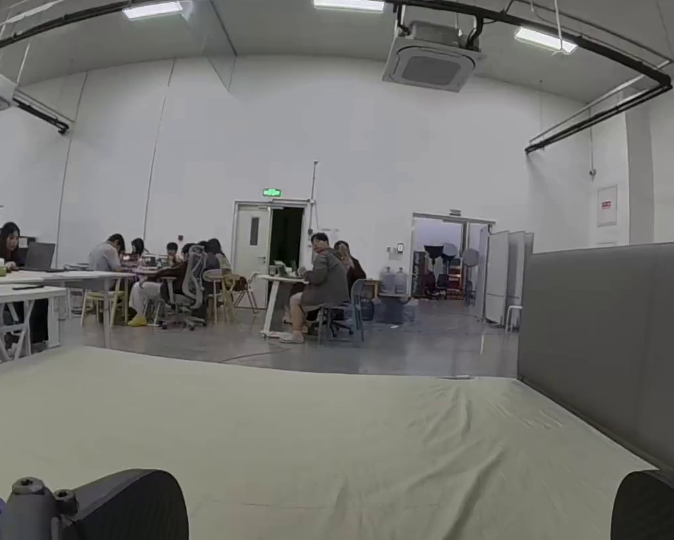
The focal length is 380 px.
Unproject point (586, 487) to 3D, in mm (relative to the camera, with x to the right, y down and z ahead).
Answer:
(466, 422, 534)

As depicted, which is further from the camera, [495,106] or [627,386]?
[495,106]

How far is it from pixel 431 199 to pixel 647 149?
498.7 centimetres

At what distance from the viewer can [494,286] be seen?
22.457 feet

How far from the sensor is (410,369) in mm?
3657

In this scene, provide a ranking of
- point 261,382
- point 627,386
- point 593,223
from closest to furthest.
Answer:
point 627,386, point 261,382, point 593,223

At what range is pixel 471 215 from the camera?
7.339 metres

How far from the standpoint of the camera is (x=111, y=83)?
729.7 cm

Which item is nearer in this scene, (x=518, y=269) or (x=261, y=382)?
(x=261, y=382)

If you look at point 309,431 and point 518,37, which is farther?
point 518,37

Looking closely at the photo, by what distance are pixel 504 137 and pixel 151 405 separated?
8.242 meters

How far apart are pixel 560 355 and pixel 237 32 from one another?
25.801 feet

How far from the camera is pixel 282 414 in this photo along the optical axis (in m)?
0.976

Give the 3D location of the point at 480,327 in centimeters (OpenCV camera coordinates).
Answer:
(258.3, 103.8, 642.6)

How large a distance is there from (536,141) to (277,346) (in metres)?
6.841

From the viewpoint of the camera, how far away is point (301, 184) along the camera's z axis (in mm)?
7345

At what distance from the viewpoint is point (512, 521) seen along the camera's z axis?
18.81 inches

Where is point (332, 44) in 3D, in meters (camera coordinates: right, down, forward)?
(-0.237, -4.542, 6.813)

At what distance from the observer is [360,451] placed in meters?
0.771

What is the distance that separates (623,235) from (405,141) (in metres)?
4.922

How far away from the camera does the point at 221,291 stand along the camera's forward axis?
19.179 feet

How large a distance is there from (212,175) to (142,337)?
423.2 centimetres

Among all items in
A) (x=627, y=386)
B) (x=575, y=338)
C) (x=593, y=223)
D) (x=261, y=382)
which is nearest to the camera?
(x=627, y=386)
